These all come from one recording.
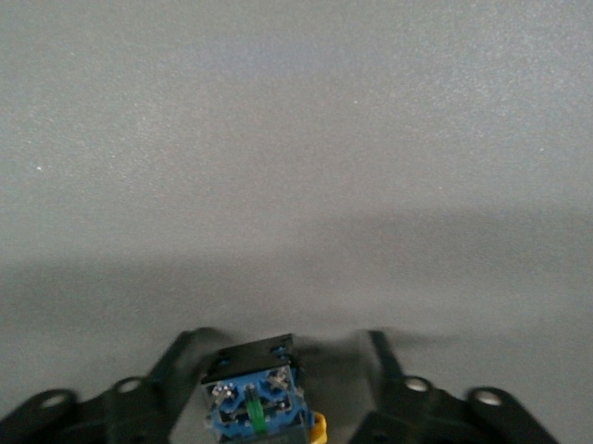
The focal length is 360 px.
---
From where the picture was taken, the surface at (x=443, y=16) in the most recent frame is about 13.8 centimeters away.
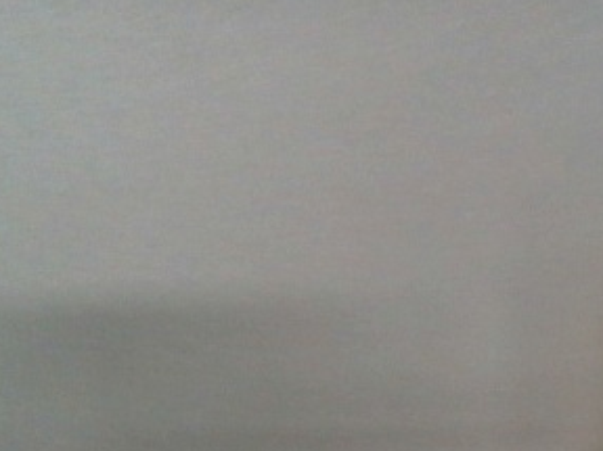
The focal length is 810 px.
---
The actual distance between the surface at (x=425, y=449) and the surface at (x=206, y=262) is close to 10.8 centimeters.
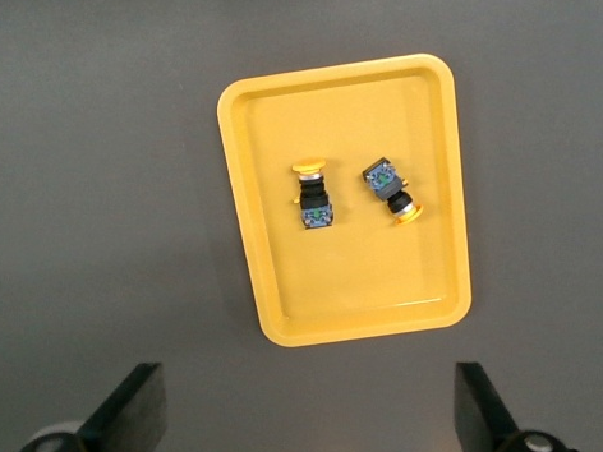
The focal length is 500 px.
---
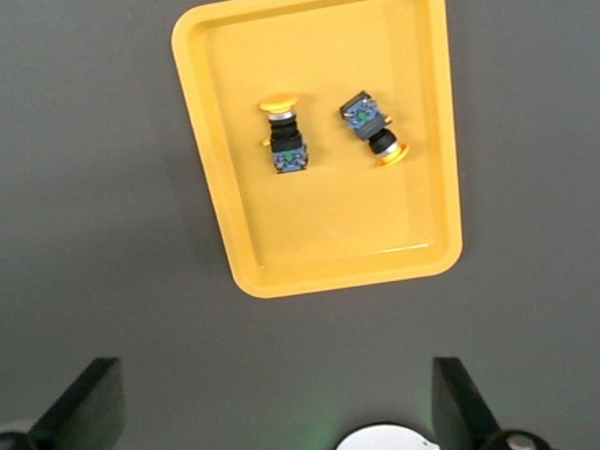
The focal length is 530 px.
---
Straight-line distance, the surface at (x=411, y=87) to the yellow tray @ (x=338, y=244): 20.0 centimeters.
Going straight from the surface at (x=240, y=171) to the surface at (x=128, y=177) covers 13.0 centimeters.
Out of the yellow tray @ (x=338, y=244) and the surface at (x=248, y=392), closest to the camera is the yellow tray @ (x=338, y=244).
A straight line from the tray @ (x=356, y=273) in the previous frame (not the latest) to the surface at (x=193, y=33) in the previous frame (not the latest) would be 34.7 centimeters long.
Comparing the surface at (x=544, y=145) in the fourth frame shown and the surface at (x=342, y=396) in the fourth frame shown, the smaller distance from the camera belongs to the surface at (x=544, y=145) in the fourth frame shown.
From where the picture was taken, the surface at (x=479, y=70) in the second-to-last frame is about 54.9 centimeters away.
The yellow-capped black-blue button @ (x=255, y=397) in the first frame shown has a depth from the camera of 13.2 centimeters.
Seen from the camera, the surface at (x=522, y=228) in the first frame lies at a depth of 14.7 centimeters.
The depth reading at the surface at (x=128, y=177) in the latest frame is 60.3 centimeters.
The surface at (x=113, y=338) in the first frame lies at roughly 15.4 centimeters from the camera.
